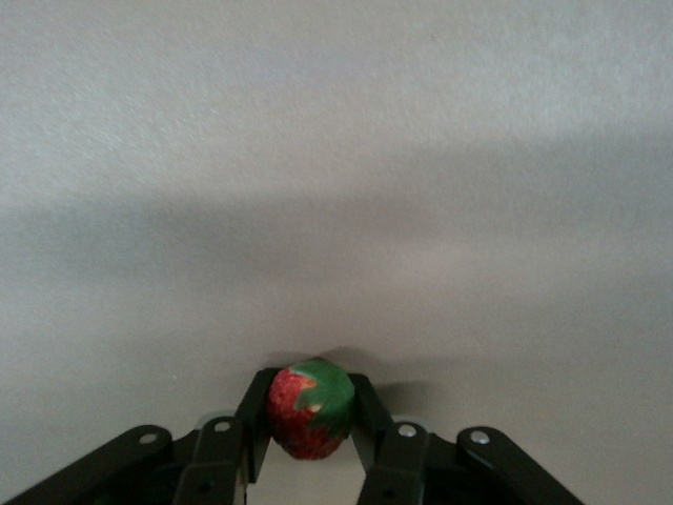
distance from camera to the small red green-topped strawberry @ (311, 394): 134 mm
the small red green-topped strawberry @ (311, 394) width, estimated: 29 mm
